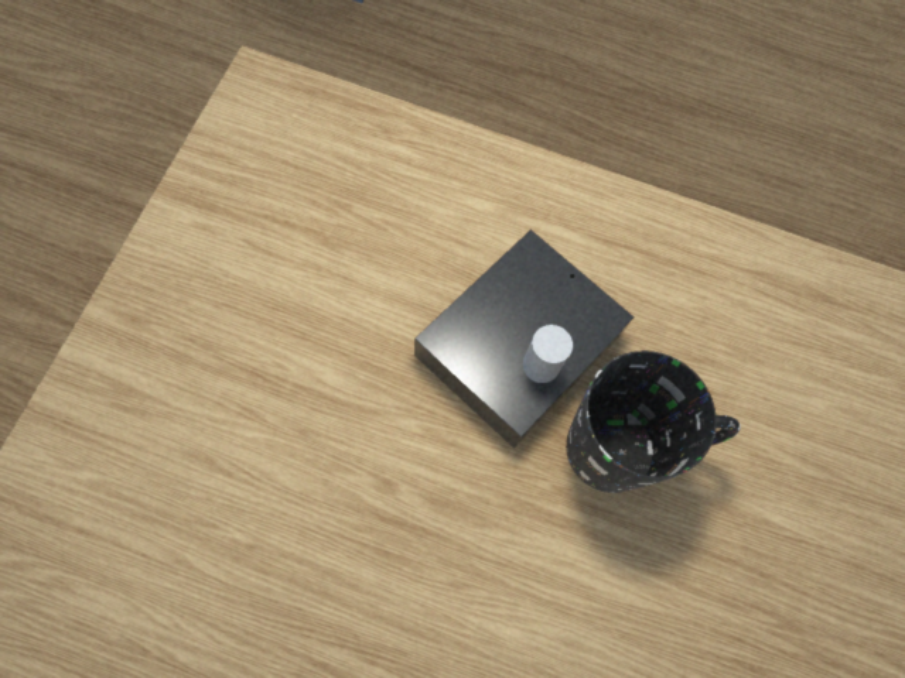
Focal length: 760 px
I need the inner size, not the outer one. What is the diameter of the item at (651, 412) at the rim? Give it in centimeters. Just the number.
9.0
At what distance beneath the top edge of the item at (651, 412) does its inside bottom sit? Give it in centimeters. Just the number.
11.4
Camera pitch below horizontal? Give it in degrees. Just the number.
69
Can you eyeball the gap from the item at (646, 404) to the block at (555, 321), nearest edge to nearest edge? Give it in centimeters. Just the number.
1.7
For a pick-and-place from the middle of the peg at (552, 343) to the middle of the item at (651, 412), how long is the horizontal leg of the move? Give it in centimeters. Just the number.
8.6
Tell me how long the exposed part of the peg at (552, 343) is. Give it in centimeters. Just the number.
5.0
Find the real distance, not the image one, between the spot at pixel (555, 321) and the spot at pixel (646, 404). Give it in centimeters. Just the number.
10.1
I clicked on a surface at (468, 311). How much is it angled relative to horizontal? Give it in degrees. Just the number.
0
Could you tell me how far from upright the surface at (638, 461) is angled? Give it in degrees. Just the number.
90
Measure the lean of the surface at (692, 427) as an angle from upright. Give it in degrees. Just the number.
4
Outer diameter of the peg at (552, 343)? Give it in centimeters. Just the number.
3.0
